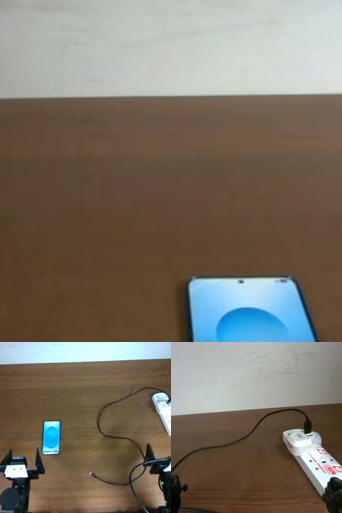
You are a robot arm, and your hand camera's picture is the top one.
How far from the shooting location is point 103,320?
1.033 feet

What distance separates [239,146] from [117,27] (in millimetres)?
205

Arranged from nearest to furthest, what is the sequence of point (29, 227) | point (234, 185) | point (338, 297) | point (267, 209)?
point (338, 297) < point (29, 227) < point (267, 209) < point (234, 185)

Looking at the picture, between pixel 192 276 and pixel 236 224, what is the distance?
7.2 centimetres

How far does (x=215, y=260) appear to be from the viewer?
36.7 centimetres

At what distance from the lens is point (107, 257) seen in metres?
0.367

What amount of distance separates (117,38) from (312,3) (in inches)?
9.13

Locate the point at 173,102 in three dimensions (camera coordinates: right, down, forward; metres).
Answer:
(0.002, -0.085, 0.606)

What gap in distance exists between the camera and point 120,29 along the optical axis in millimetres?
575

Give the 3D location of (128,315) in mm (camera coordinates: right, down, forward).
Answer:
(-28, 94, 319)

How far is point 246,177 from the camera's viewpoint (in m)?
0.464

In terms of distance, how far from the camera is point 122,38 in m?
0.581

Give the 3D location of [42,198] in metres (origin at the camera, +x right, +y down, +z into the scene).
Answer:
(-0.114, 0.025, 0.428)

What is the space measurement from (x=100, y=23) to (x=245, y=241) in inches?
12.84

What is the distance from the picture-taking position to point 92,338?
303mm

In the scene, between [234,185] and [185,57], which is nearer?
[234,185]

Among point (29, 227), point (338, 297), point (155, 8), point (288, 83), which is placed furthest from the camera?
point (288, 83)

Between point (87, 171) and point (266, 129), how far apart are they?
0.208 m

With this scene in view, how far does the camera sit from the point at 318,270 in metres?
0.362

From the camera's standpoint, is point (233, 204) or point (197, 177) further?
point (197, 177)

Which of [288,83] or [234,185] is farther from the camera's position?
[288,83]

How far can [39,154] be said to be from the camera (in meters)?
0.495

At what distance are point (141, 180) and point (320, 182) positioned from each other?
0.542 ft
